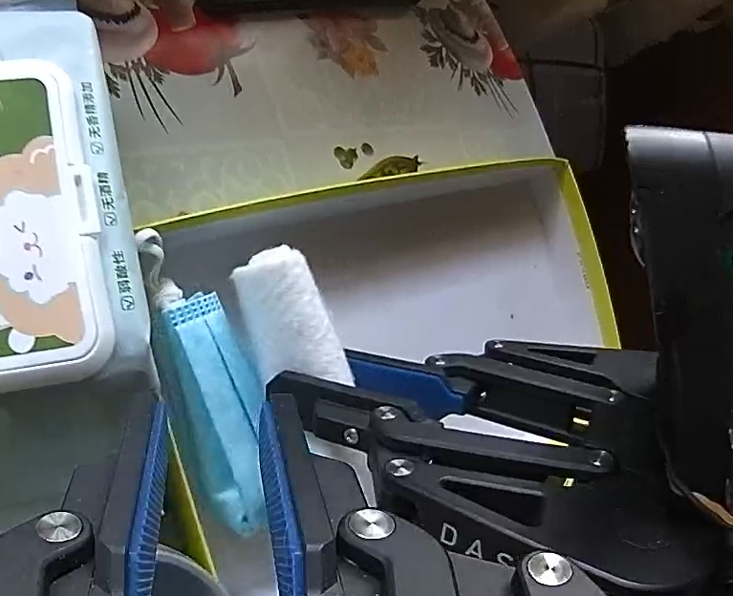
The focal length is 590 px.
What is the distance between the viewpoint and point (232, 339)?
7.85 inches

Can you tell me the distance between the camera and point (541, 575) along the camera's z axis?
7.6 cm

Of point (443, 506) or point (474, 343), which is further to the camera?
point (474, 343)

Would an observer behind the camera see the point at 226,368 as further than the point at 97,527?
Yes

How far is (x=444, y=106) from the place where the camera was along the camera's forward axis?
34.7 centimetres

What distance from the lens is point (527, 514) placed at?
5.03 inches

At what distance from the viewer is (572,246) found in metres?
0.365

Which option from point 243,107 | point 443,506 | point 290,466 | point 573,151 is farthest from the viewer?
point 573,151

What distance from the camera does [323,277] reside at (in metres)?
0.264

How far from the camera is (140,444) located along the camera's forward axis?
0.097 meters

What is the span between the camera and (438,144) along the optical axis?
1.097 ft

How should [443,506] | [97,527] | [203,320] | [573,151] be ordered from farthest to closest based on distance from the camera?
[573,151], [203,320], [443,506], [97,527]

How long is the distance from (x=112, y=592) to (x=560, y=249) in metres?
0.349

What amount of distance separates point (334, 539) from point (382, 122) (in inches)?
10.35

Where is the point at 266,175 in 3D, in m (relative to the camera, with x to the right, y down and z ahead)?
(-0.045, -0.056, 0.260)

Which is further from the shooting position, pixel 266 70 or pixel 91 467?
pixel 266 70

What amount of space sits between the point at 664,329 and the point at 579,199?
268 mm

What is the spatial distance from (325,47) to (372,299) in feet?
0.456

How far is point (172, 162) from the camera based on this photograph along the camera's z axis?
23.3cm

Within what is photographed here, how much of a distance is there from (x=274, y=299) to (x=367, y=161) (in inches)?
5.06

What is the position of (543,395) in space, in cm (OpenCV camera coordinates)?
(5.9, 3.2, 18.5)

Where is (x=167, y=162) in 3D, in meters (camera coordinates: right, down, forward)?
(-0.082, -0.057, 0.232)

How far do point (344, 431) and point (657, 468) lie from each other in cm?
9.3
